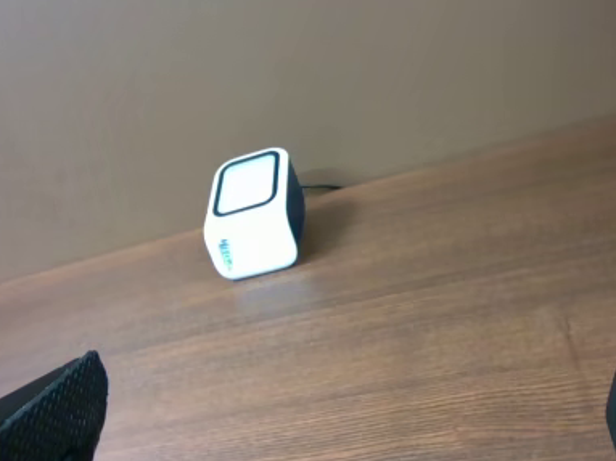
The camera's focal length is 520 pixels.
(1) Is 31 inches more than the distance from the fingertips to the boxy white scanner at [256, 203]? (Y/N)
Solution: Y
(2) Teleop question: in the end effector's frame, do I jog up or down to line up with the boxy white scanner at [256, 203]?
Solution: down
